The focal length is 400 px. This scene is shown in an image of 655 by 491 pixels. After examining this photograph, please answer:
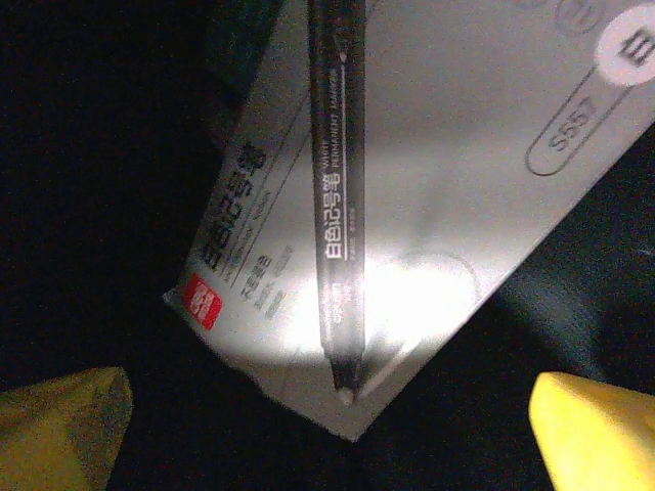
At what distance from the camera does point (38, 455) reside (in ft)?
0.22

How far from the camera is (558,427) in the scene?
0.08 metres

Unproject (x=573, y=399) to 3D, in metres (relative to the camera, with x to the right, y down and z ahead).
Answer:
(0.049, 0.031, 0.079)

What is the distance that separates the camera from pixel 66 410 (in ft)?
0.24

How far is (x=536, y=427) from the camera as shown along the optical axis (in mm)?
92

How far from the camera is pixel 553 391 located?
0.280 feet

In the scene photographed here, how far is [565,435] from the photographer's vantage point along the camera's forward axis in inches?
3.21

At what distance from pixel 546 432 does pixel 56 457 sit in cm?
9.9

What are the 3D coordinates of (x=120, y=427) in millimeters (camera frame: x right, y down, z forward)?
(-47, 42, 92)

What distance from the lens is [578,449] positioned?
0.08 m

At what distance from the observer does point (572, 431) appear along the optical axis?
0.08m

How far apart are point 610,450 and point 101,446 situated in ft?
0.32

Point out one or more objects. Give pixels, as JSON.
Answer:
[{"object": "grey marker packet", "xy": [440, 153]}]
